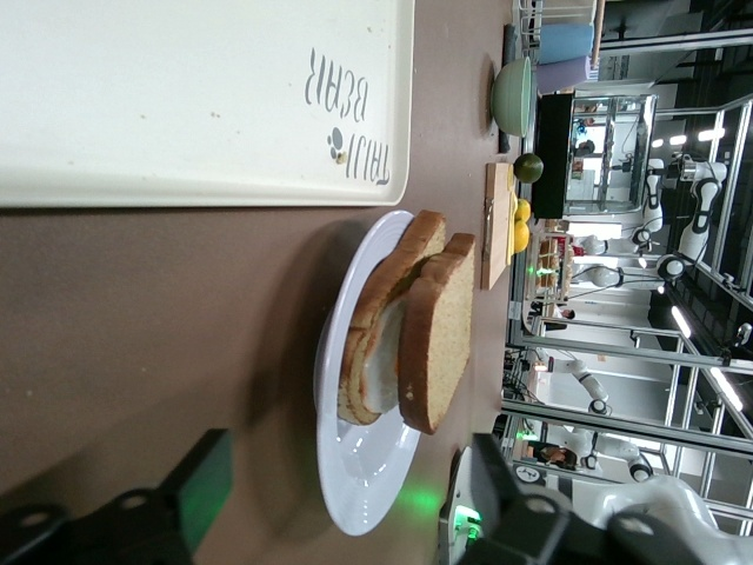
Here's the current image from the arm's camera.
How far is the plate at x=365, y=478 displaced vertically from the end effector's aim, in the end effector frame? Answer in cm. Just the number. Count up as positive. -8.5
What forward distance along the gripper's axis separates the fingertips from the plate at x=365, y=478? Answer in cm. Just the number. 14.7
